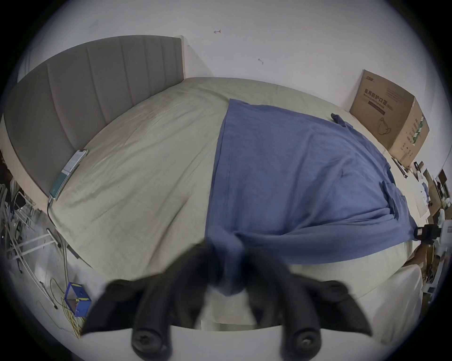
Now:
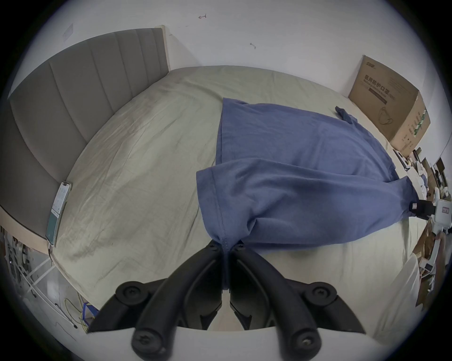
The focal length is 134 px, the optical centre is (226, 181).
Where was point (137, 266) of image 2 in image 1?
[135, 205]
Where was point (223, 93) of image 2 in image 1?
[230, 96]
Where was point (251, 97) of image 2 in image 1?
[253, 101]
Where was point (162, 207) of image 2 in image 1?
[170, 162]
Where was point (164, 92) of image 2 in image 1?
[180, 93]
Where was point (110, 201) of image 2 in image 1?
[124, 159]
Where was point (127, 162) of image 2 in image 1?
[145, 135]
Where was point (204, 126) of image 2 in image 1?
[212, 117]
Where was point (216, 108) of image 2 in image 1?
[223, 106]
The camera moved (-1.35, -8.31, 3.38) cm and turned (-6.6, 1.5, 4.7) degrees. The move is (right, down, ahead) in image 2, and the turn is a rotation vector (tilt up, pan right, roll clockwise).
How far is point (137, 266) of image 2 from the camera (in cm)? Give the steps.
In image 1: (135, 205)
Lens distortion: too large to triangulate
Depth by eye ~ 12.3 cm
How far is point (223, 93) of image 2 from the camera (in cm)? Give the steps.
In image 1: (230, 96)
Lens distortion: too large to triangulate
Depth by eye ~ 36.7 cm
